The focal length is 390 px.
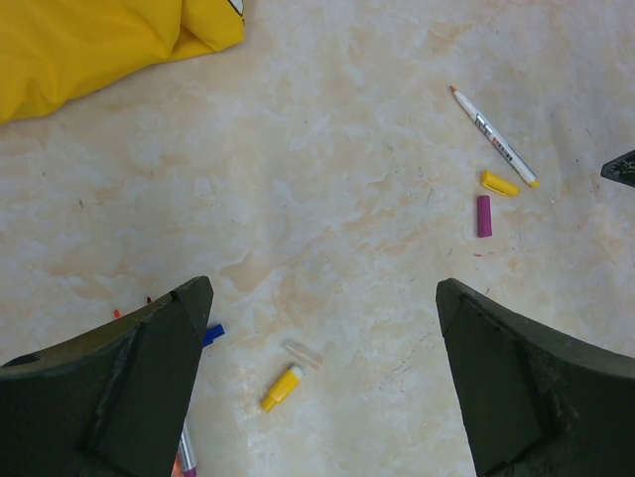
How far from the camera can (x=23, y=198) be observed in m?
0.281

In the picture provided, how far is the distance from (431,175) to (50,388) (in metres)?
0.355

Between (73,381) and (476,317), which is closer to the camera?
(73,381)

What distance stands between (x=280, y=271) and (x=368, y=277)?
78 millimetres

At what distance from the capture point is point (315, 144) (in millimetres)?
347

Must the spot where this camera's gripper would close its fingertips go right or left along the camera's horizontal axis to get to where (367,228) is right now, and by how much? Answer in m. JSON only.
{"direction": "right", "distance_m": 0.039}

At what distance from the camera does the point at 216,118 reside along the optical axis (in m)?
0.326

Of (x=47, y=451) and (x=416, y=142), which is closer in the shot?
(x=47, y=451)

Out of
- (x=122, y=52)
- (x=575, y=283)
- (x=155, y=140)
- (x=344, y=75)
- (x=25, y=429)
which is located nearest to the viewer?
(x=25, y=429)

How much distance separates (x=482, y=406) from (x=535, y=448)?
27 millimetres

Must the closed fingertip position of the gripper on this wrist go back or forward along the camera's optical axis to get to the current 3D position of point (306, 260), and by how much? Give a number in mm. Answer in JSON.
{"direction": "forward", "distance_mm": 181}

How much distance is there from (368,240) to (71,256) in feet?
0.773

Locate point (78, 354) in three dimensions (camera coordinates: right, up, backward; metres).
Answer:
(-0.049, -0.023, -0.078)

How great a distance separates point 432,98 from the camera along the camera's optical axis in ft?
1.265

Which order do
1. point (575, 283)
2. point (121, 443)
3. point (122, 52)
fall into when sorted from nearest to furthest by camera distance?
point (121, 443), point (122, 52), point (575, 283)

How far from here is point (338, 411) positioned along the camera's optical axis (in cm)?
32.0

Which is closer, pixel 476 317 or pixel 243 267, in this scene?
pixel 476 317

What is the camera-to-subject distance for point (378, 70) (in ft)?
1.228

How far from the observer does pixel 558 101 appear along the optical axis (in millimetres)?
429

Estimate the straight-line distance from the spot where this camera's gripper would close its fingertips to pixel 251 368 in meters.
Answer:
0.187

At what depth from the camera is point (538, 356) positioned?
79 mm

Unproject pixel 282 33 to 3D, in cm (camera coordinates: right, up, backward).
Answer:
(-3.7, 18.9, -35.3)

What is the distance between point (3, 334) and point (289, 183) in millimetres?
235

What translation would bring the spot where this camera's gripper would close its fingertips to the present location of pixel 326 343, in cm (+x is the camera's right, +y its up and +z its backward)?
(0.3, -6.8, -17.6)

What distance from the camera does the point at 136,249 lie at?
0.296m

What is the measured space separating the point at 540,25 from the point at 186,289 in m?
0.501

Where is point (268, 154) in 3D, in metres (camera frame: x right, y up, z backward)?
(-0.047, 0.073, -0.334)
